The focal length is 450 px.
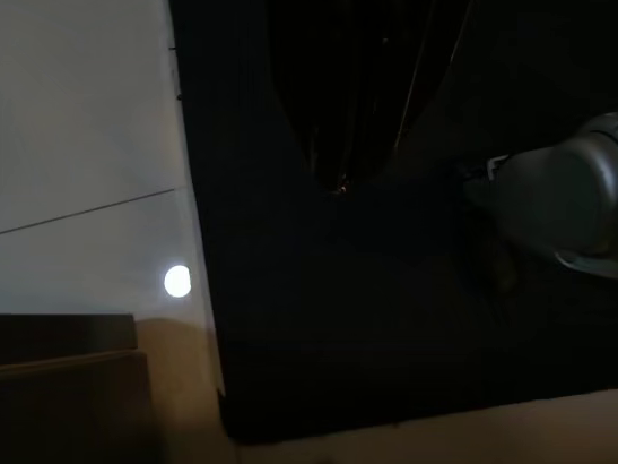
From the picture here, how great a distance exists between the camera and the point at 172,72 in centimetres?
67.8

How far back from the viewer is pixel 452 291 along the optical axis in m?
0.58

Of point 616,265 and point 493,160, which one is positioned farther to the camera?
point 493,160

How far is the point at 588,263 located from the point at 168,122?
56.3 cm

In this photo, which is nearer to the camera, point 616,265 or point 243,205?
point 616,265

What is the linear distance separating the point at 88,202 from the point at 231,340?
0.29 metres

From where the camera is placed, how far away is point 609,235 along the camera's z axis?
252mm

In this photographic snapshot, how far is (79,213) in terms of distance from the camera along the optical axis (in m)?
0.65

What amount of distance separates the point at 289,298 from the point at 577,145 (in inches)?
16.13

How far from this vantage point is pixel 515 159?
395 millimetres

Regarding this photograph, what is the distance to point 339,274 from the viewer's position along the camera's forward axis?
1.972ft

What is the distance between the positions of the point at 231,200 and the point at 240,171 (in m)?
0.04

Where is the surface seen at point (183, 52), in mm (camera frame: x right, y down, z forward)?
(-192, -273, 685)

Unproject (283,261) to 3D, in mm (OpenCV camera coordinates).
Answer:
(-36, 41, 612)

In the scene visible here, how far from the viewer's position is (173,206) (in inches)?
24.80

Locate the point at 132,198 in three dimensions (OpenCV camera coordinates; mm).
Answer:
(-254, -48, 640)

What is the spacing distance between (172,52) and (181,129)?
13.2cm

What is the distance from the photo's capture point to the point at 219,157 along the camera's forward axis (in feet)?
2.11

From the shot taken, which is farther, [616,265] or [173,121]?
[173,121]

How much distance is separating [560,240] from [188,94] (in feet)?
1.81

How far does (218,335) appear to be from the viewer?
598 millimetres
